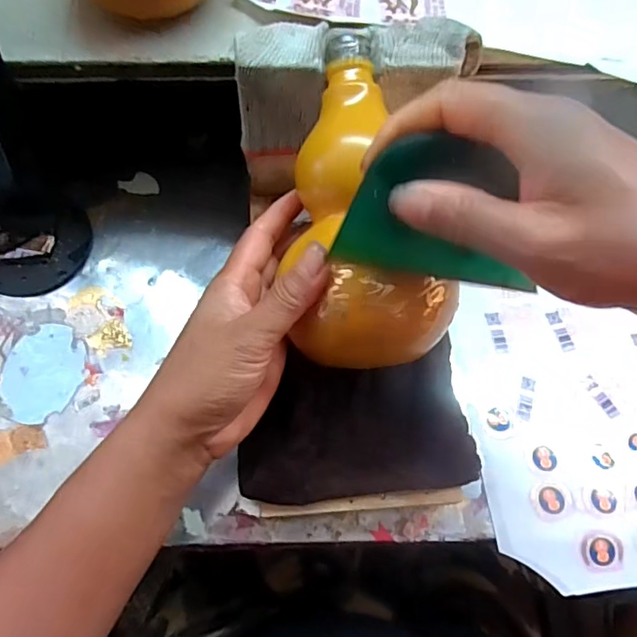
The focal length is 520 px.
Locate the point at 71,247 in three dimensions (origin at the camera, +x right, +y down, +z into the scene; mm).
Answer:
(-190, -54, 395)

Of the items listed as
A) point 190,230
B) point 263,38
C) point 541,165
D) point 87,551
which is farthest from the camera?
point 190,230

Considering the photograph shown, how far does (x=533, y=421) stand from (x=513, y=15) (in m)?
0.269

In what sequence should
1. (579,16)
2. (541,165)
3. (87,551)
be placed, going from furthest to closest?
(579,16) → (87,551) → (541,165)

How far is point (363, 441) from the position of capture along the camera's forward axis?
316mm

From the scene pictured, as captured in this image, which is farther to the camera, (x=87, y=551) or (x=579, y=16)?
(x=579, y=16)

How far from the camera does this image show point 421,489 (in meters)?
0.306

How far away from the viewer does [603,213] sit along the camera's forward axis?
171mm

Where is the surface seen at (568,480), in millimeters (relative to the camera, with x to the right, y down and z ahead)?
(168, 109, 346)

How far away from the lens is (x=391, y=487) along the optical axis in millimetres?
304

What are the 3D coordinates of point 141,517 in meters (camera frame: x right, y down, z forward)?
(-0.086, 0.096, 0.251)

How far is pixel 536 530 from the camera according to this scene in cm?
33.3

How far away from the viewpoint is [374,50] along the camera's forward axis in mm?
286

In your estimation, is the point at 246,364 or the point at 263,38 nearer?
the point at 246,364

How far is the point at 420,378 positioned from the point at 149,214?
253mm

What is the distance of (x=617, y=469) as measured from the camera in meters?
0.350

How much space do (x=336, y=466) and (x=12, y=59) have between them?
0.999 ft

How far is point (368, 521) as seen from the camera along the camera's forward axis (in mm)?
332

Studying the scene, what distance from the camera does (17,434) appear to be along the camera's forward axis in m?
0.343

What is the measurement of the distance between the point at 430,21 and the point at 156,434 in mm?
261

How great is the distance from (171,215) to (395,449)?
26.0 cm

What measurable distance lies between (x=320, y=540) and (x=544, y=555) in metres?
0.143

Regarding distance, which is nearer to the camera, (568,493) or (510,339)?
(568,493)
